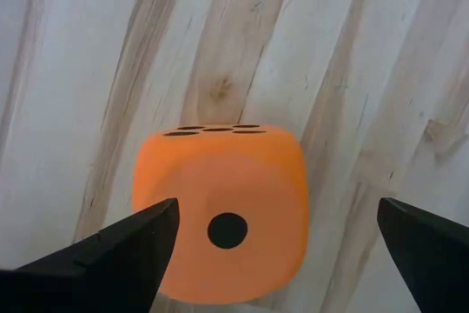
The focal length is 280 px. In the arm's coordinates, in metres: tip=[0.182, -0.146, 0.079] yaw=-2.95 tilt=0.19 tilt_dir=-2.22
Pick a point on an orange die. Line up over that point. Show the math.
Orange die: pixel (227, 168)
Where the gripper would land: (273, 194)
Offset right in the picture ~ -0.020 m
Offset up in the picture ~ 0.012 m
Picture right, in the arm's axes = (cos(yaw), sin(yaw)) = (cos(-2.95), sin(-2.95)) = (-0.982, -0.190)
Picture up, in the arm's axes = (-sin(yaw), cos(yaw)) = (0.190, -0.982)
Move = offset right * picture right + offset up * picture up = -0.020 * (-0.982, -0.190) + 0.012 * (0.190, -0.982) = (0.022, -0.008) m
Goal = tip + move = (0.182, -0.146) + (0.022, -0.008) = (0.204, -0.154) m
Distance to move = sqrt(0.022**2 + (-0.008)**2) = 0.023 m
Lined up to begin with (within 0.02 m)? 0.023 >= 0.02, so no
